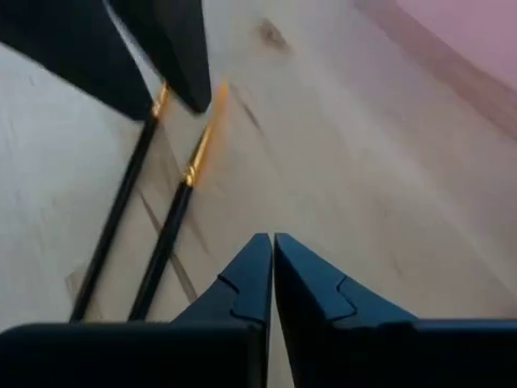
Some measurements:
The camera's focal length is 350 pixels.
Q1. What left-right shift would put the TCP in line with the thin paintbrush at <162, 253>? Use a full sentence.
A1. Centering the tool tip on the thin paintbrush at <162, 253> calls for a sideways translation of 42mm left.

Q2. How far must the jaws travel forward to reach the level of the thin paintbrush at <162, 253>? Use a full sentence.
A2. The thin paintbrush at <162, 253> lies ahead of the gripper tips, along the gripper axis, by 19mm.

